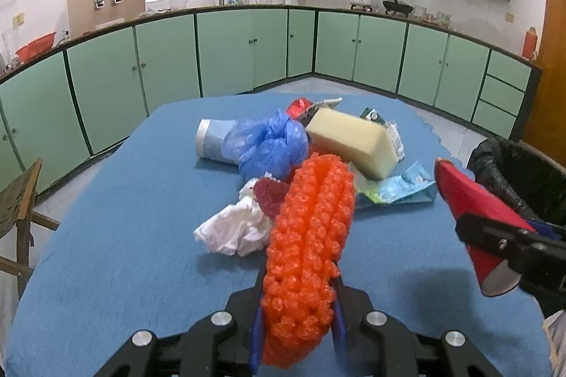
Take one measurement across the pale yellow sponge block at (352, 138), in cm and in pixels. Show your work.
Physical span: about 11.3 cm
Edges: (314, 116), (396, 164)
Span in the image = sqrt((396 - 314)^2 + (164 - 116)^2) = 95 px
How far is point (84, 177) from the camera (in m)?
1.161
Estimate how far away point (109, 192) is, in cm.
28.2
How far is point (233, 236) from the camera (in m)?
0.199
